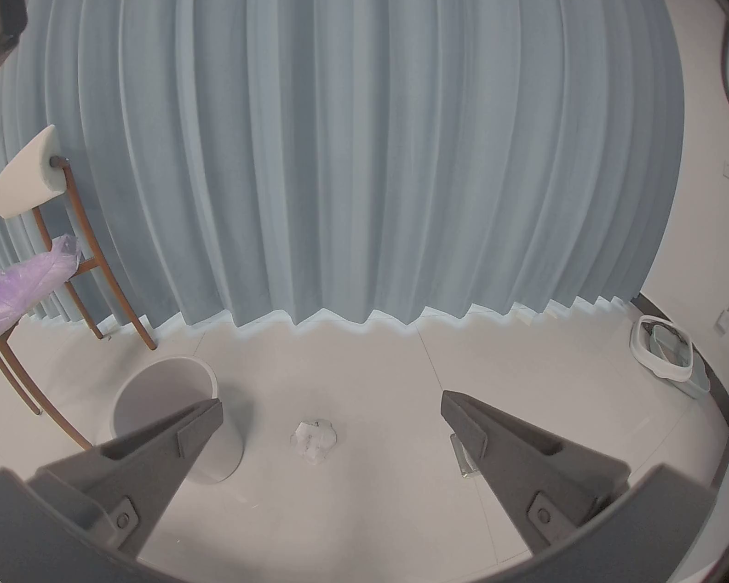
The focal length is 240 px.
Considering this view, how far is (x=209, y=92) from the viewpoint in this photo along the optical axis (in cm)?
38.1

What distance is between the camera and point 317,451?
0.47 metres

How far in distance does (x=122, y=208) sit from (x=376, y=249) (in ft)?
2.66

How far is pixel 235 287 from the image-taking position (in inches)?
27.31

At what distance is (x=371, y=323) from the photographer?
842 millimetres

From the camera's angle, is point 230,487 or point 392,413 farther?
point 392,413

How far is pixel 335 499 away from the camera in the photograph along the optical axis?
405mm

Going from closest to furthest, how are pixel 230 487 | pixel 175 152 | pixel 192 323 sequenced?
pixel 230 487, pixel 175 152, pixel 192 323

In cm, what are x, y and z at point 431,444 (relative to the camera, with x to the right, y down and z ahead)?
(16.8, 36.6, 51.3)

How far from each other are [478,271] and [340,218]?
18.56 inches

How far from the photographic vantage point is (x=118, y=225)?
0.50 meters

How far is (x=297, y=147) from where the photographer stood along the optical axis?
50.5 centimetres

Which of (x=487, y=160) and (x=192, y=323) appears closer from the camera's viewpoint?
(x=487, y=160)

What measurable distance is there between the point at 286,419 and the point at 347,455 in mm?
179

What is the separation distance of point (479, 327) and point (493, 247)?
29.4 cm

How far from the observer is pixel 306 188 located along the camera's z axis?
577 millimetres

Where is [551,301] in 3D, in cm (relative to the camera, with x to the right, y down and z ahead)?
(81.0, 4.7, 89.9)

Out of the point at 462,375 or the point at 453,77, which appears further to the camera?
the point at 462,375

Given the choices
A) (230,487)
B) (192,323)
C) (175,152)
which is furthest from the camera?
(192,323)

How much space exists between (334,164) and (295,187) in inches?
4.55

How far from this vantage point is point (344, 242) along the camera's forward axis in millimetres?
674

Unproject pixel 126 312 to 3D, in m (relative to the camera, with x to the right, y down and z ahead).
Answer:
(-0.768, 0.074, 0.547)

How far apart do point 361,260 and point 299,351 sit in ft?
1.13
